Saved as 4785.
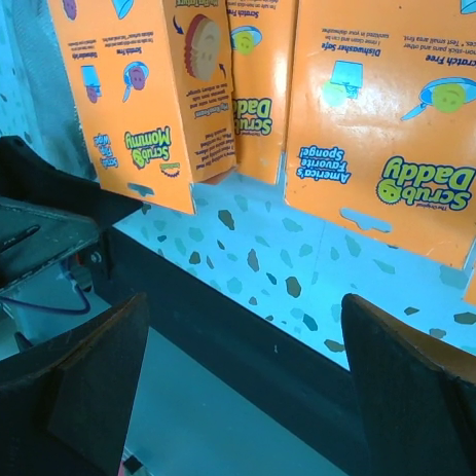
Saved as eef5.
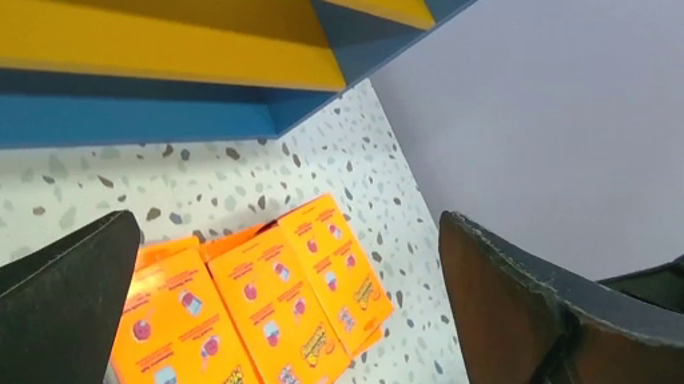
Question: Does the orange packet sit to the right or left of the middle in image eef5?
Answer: Left.

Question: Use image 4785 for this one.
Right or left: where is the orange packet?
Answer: Left.

